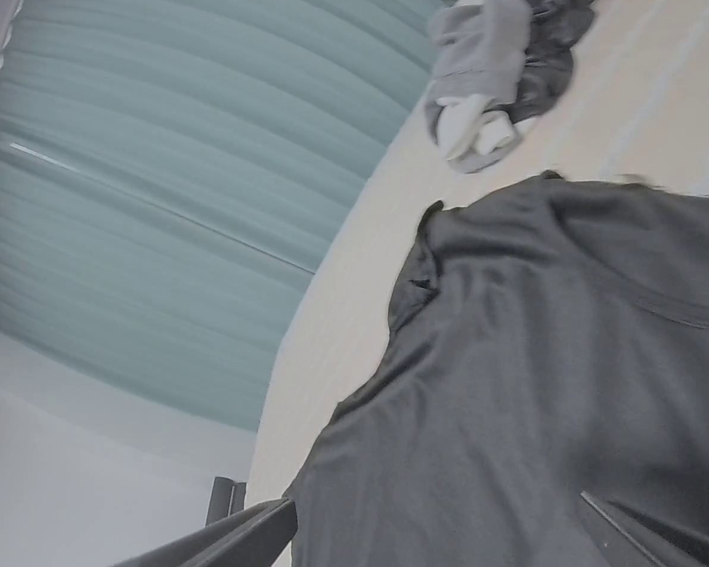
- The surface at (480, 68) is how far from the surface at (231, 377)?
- around 2368 millimetres
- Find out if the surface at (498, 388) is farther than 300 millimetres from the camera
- no
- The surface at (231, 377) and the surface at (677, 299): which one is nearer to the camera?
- the surface at (677, 299)
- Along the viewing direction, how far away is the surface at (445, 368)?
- around 232 millimetres
